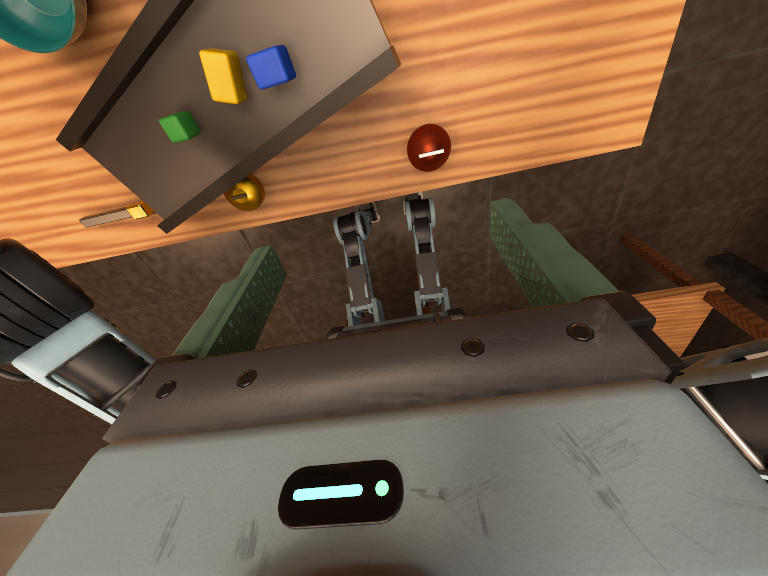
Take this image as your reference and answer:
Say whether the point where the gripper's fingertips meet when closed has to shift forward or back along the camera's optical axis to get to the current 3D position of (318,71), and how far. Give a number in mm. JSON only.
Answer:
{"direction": "forward", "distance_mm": 165}

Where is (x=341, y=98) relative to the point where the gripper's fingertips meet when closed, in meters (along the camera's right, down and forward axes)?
(-0.044, -0.180, 0.162)

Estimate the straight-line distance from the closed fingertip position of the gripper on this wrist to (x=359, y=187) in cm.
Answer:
40.4

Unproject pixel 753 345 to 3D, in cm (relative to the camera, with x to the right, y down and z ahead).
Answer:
(27.4, 4.3, 21.5)

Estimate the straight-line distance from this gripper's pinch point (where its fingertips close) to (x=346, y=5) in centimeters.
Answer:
27.8

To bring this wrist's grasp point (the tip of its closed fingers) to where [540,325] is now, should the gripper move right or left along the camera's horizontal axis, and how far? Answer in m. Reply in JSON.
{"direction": "right", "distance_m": 0.035}

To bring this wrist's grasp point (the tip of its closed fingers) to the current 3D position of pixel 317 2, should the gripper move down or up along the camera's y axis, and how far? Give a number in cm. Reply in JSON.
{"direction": "up", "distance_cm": 25.0}

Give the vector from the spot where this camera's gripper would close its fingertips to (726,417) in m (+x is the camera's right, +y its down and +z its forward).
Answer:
(0.247, 0.117, 0.056)

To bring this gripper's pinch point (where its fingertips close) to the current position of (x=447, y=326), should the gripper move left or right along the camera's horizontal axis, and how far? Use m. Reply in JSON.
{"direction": "right", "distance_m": 0.016}

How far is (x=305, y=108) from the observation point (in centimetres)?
34.3

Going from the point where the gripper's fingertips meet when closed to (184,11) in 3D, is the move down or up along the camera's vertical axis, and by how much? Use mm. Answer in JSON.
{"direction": "up", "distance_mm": 259}

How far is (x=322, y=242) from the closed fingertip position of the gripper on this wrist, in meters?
1.38

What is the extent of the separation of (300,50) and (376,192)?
246 millimetres

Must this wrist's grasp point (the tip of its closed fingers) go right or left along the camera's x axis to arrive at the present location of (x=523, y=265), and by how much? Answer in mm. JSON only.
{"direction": "right", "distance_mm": 54}

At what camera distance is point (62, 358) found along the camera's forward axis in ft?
0.97

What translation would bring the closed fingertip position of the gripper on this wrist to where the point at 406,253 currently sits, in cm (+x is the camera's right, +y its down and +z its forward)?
(12.0, -15.7, 137.2)

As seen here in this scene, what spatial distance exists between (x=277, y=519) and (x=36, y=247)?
89.8 cm

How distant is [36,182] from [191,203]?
339 millimetres

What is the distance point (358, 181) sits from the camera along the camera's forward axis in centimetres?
51.4

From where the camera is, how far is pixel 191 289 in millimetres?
1667
